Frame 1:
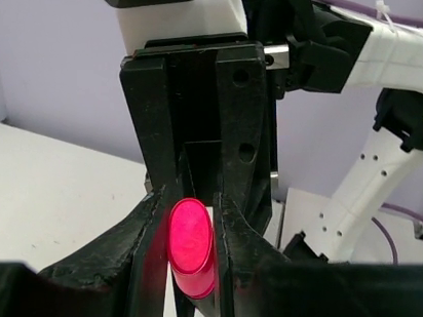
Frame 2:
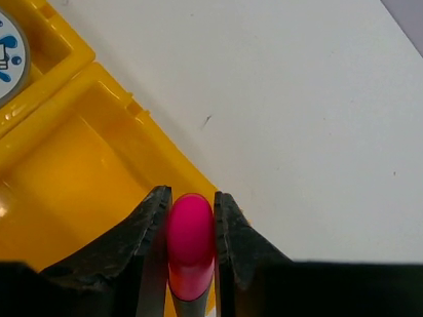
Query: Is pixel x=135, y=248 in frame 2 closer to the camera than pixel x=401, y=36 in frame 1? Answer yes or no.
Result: yes
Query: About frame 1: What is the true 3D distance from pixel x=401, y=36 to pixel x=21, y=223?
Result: ~620 mm
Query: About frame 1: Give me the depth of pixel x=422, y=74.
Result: ~379 mm
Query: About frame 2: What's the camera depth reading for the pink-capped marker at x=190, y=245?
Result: ~114 mm
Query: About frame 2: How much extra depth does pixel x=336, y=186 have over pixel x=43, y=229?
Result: ~121 mm
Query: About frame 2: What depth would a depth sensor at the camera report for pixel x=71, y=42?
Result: ~221 mm
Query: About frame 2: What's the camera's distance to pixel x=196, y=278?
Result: ~122 mm
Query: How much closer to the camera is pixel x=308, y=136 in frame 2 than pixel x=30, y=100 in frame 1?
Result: 562 mm
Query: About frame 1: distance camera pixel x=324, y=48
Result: ~255 mm
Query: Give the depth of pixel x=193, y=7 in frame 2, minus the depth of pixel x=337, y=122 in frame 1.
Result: -434 mm
